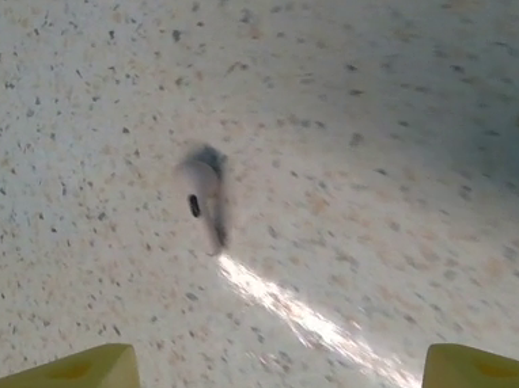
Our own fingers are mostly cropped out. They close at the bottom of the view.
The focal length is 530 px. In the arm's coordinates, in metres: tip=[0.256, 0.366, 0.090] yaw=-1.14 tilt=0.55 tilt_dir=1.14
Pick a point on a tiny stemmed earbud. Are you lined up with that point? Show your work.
Tiny stemmed earbud: pixel (204, 190)
Going straight down, the gripper lands at: (372, 272)
Error right in the image ≈ -0.053 m
Error up in the image ≈ 0.026 m
Image right, in the arm's axes = (cos(yaw), sin(yaw)) = (cos(-1.14), sin(-1.14)) = (0.418, -0.909)
Image up, in the arm's axes = (-sin(yaw), cos(yaw)) = (0.909, 0.418)
Move = error right · image right + error up · image up = -0.053 · (0.418, -0.909) + 0.026 · (0.909, 0.418) = (0.001, 0.059) m
New position = tip + move = (0.256, 0.366) + (0.001, 0.059) = (0.257, 0.425) m
Distance to move = √(0.001² + 0.059²) = 0.059 m
Lined up (within 0.02 m)? 0.059 ≥ 0.02, so no
